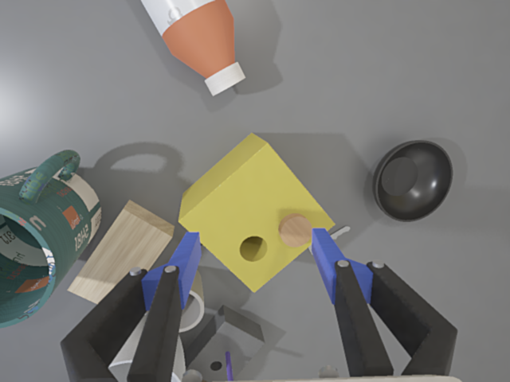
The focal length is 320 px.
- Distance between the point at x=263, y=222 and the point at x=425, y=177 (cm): 20 cm
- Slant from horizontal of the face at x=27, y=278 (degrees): 89°
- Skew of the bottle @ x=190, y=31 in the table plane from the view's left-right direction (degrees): 62°
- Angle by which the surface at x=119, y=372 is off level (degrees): 75°
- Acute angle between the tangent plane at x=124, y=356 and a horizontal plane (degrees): 90°
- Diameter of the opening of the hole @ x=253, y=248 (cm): 2 cm
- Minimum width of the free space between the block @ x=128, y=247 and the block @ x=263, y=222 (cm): 3 cm
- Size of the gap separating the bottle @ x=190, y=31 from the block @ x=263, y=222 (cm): 5 cm
